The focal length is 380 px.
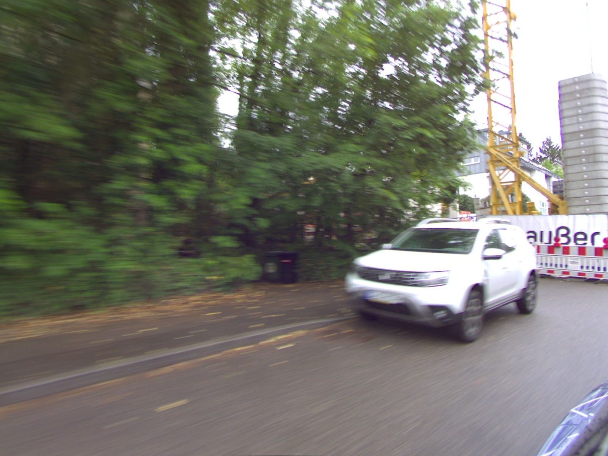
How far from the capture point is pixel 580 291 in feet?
31.3

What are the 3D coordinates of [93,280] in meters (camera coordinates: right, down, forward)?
(-3.56, 0.85, 6.16)

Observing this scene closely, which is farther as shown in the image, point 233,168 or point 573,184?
point 573,184

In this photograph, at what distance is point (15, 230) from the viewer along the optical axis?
15.8 feet

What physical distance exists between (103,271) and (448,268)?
5478 millimetres

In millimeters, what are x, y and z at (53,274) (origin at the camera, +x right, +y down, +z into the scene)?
(-3550, 632, 5132)

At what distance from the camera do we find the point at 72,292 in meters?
5.85

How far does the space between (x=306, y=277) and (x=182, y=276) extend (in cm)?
432

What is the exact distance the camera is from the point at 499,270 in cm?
588

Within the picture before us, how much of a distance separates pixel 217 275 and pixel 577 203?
42.4 ft

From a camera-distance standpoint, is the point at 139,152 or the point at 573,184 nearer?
the point at 139,152

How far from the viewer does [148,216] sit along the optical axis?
22.7 feet

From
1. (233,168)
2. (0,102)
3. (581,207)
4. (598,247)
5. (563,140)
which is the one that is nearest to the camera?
(0,102)

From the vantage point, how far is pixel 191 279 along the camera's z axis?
7.51 m

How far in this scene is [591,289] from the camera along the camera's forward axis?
386 inches

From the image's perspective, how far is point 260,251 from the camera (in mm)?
12852

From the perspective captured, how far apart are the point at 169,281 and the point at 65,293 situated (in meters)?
1.80

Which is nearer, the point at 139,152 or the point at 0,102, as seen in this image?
the point at 0,102

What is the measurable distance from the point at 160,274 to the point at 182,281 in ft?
1.79

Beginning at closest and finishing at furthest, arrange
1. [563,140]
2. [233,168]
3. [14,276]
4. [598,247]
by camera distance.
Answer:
1. [14,276]
2. [233,168]
3. [598,247]
4. [563,140]

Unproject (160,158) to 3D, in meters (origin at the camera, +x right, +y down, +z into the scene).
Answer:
(-2.57, -1.19, 6.58)

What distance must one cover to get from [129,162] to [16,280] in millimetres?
2472

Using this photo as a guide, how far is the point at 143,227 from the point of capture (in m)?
6.30
